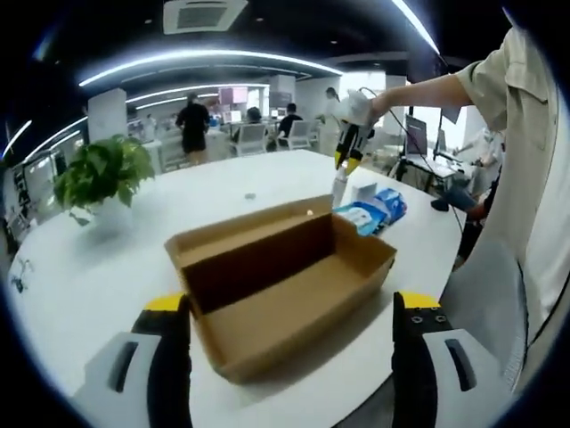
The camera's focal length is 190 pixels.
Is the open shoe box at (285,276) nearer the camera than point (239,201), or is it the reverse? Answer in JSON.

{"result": "open shoe box at (285,276)"}

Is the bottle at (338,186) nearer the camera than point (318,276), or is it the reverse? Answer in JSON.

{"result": "point (318,276)"}

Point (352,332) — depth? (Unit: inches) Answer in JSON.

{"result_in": 9.1}

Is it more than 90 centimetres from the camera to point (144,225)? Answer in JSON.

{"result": false}

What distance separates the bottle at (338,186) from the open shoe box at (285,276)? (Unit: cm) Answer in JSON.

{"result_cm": 26.3}

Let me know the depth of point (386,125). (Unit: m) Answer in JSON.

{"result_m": 4.122}

